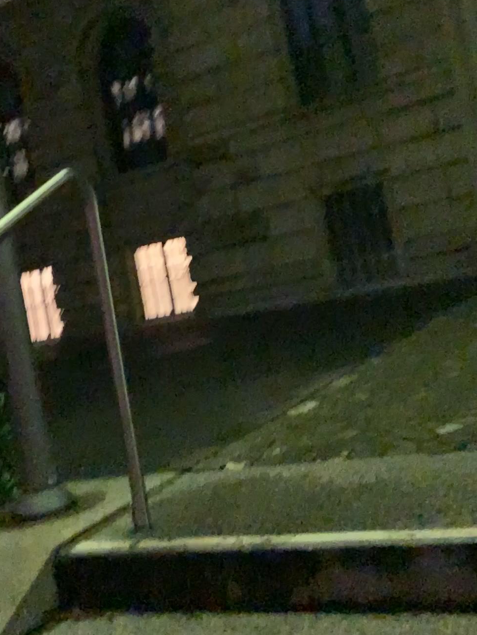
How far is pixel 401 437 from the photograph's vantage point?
8.27 ft

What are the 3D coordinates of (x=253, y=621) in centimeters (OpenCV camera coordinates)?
(3, 65, 174)

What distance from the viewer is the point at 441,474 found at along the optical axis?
6.74 ft

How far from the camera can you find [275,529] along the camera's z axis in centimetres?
189

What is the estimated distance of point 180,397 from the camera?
4.21 meters

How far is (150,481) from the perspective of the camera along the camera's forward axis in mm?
2406

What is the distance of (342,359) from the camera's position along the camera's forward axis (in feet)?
15.0

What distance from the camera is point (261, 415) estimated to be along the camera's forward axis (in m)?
3.35

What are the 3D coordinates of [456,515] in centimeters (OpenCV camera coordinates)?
(47, 43, 176)

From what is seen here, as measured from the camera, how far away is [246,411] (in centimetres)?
350

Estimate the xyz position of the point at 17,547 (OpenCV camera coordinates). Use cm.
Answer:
(-59, 61, 210)

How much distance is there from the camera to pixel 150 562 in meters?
1.96
